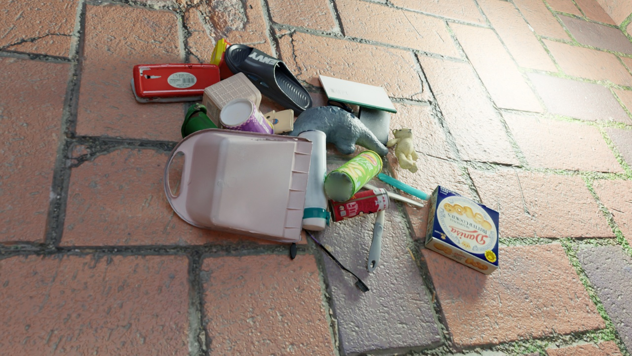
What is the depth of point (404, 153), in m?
1.188
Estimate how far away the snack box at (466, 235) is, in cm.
113.8
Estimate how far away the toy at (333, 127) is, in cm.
115.1
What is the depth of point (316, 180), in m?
0.984
